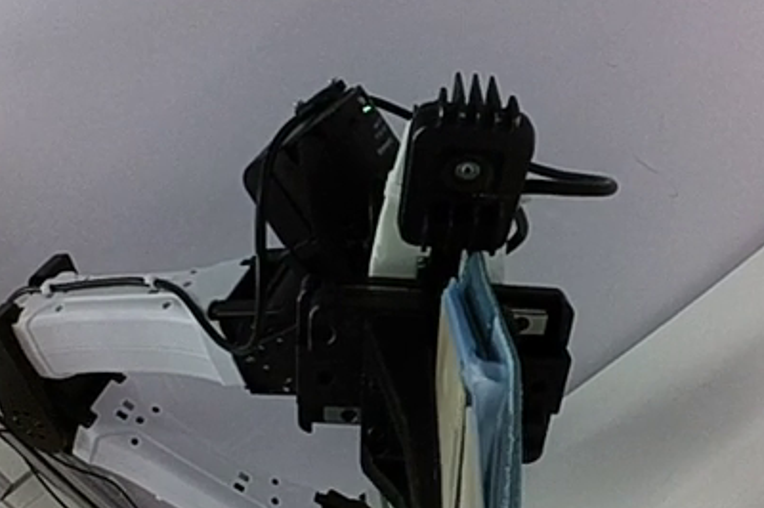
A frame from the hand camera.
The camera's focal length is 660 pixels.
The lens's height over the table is 426 millimeters.
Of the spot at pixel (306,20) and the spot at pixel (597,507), the spot at pixel (306,20) is higher.
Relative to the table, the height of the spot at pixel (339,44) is 426 millimeters.
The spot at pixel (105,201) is 451 millimeters above the table.
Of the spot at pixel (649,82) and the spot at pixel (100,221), the spot at pixel (649,82) is lower.
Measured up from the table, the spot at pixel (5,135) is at 571 millimeters.
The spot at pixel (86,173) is 485 millimeters above the table.
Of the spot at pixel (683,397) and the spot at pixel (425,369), the spot at pixel (683,397) is lower.
